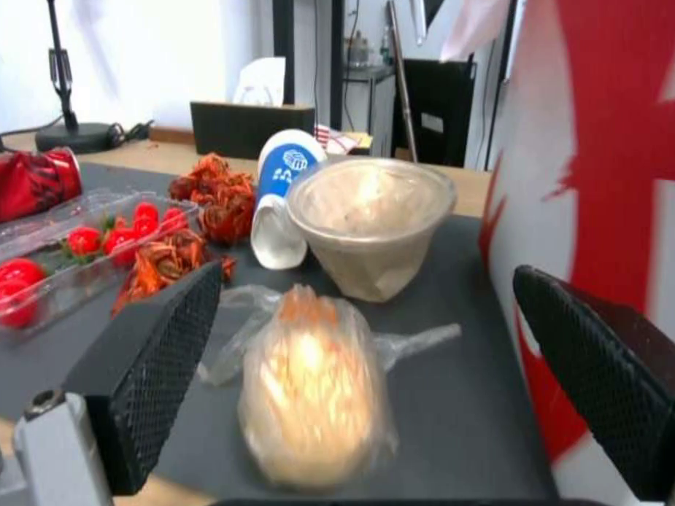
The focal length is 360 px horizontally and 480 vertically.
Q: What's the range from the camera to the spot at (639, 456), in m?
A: 0.074 m
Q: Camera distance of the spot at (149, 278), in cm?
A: 30.6 cm
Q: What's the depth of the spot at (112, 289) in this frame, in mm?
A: 329 mm
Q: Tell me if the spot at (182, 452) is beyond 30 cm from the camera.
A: No
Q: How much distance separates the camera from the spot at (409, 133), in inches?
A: 94.2 in
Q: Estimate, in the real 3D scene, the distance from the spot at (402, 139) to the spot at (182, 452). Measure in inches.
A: 102.1 in
